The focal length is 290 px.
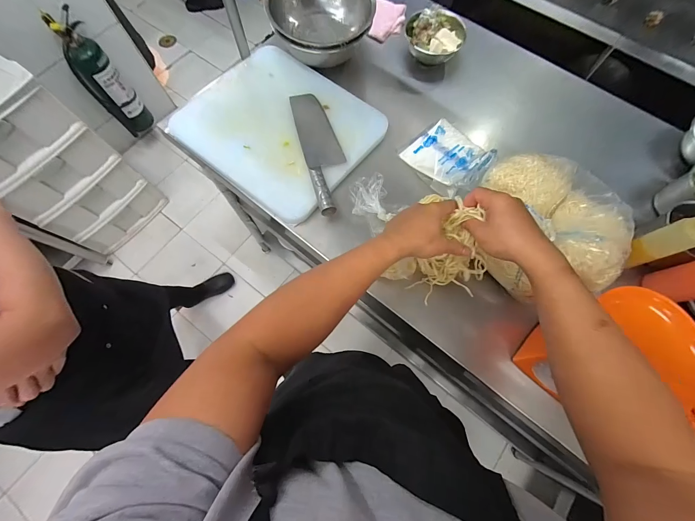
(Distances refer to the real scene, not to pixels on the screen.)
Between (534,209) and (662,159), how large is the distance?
1.530 feet

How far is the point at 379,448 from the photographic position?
265 millimetres

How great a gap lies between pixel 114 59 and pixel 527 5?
6.298ft

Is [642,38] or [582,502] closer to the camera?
[582,502]

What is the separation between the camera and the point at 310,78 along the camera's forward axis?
725 mm

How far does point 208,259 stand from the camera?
4.989 ft

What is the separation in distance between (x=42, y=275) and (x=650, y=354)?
862 mm

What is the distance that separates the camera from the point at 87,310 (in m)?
0.543

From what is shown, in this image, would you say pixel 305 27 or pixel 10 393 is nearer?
pixel 10 393

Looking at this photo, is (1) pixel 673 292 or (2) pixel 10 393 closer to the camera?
(2) pixel 10 393

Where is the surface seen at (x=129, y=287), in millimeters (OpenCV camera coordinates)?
(-541, 67, 732)

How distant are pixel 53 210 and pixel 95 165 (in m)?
0.237

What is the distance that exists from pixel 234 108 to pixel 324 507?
74.0cm

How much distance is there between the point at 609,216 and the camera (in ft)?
1.738

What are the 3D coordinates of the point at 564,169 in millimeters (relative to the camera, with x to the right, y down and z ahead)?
(420, -177, 571)

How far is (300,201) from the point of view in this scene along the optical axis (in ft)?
1.986

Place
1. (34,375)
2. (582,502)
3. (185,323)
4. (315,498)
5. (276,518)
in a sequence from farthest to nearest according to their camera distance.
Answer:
(185,323) > (34,375) > (582,502) > (315,498) > (276,518)

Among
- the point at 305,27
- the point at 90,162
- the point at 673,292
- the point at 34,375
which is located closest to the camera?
the point at 34,375

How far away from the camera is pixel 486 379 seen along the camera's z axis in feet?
1.875

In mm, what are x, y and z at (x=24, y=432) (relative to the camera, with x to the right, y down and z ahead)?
(-505, 270, 462)

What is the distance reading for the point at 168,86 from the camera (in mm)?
1901

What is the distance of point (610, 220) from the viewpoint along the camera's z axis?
20.68 inches

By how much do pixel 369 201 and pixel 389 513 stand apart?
506 mm
